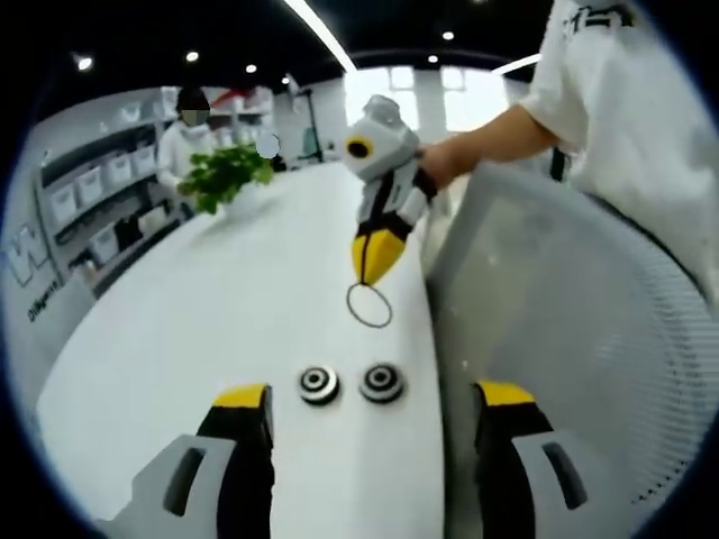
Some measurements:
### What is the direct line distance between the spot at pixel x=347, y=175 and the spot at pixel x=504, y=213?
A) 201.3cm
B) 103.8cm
B

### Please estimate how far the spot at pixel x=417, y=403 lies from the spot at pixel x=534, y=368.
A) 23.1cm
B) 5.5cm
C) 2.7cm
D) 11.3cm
D

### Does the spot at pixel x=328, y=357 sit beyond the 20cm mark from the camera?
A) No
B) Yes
B

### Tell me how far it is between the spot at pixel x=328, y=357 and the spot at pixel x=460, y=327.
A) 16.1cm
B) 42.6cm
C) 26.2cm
A

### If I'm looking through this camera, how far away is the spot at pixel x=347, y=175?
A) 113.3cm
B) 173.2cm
A

